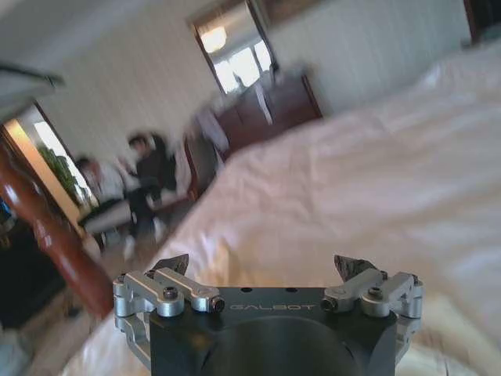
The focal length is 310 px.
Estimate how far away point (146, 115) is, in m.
3.869
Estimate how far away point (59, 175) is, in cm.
512.8
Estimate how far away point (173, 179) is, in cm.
342.6
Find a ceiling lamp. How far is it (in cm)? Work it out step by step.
Location: (214, 38)
Edges: (203, 45), (226, 34)
Span in pixels = sqrt((226 - 203)^2 + (45 - 34)^2) = 25 px
True span ≈ 28.5 cm
Depth = focal length * true span / span in pixels = 310 * 28.5 / 25 = 353.4 cm
